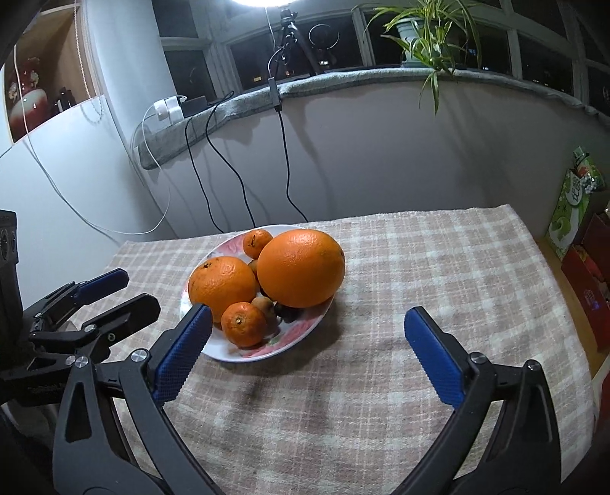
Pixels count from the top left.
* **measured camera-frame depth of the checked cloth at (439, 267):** 22.8 cm
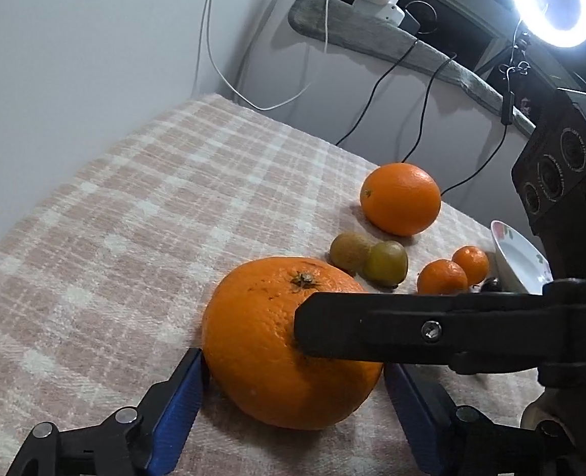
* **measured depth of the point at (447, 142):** 52.3 cm
